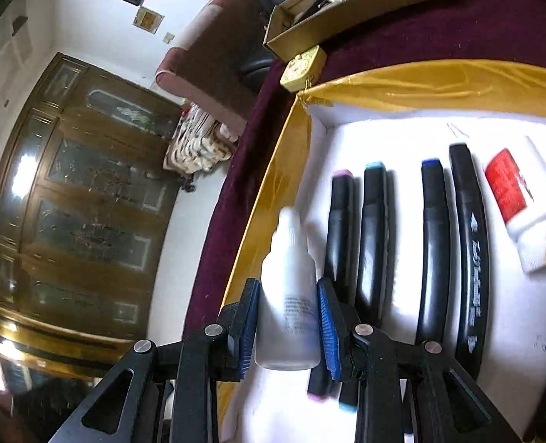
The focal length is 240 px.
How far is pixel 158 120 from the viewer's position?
2602mm

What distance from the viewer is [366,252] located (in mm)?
119

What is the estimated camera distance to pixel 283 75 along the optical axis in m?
0.244

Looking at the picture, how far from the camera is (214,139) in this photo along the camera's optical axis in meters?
1.487

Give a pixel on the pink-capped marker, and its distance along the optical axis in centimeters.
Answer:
[340, 227], 13.5 centimeters

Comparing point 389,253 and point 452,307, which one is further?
point 389,253

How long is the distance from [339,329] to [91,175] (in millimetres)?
3025

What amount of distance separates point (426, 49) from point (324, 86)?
0.108 m

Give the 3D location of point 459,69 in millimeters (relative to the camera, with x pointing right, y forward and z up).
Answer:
(101, 79, 86)

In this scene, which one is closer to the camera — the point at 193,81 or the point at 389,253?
the point at 389,253

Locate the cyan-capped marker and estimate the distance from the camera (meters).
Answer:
(374, 235), 0.119 meters

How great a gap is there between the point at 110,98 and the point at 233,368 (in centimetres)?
327.2

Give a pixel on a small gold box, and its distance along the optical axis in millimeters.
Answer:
(302, 67), 223 millimeters

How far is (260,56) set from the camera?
0.981 metres

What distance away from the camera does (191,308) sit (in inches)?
10.20

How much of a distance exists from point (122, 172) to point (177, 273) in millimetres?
1418

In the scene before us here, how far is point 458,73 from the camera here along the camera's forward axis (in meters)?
0.082

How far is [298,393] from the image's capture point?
13.0 centimetres

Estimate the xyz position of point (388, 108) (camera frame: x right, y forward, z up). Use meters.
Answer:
(0.079, 0.136, 0.079)

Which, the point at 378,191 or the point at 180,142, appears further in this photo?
the point at 180,142

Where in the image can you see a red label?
[521,204]

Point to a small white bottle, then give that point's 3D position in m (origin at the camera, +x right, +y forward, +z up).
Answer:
[288, 292], at (0.007, 0.103, -0.032)
